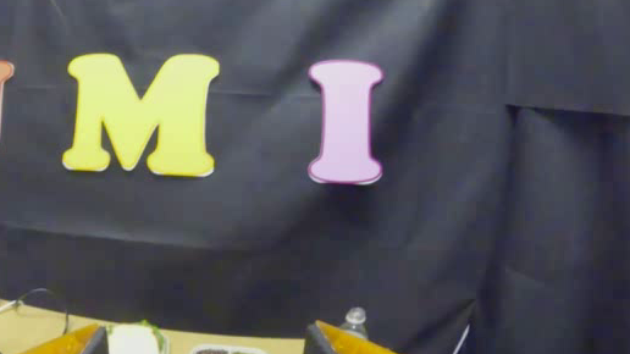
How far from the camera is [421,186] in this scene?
952 millimetres

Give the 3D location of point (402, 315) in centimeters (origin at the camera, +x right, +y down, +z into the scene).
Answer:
(25.4, 41.1, 98.3)

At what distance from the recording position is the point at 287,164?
2.916ft

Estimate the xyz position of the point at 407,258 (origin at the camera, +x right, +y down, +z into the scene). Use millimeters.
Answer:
(242, 226, 960)

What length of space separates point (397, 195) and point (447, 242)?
199mm

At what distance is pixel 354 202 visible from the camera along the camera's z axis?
0.93m

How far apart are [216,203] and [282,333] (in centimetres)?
43.1

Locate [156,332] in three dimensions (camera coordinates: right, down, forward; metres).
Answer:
(-0.303, 0.363, 0.690)

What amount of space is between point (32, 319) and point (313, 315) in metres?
0.69

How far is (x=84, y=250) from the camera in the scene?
0.79 meters

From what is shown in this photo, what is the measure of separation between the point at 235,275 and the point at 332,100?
51.8cm

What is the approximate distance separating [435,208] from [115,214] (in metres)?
0.77

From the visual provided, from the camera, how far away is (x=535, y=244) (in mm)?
826

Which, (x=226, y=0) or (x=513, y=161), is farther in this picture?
(x=513, y=161)

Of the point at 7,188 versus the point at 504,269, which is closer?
the point at 7,188

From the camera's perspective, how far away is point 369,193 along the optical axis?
930 millimetres

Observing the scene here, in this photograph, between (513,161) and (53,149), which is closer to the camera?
(53,149)

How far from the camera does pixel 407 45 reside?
902 mm

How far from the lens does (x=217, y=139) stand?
2.812ft

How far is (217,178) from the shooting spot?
86.4 cm

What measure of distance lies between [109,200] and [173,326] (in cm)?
40.4
